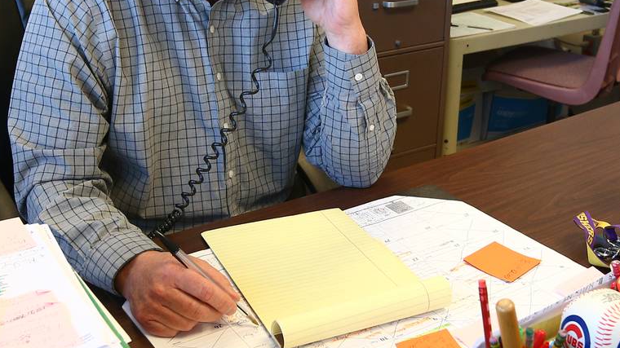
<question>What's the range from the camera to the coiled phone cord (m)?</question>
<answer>1.49</answer>
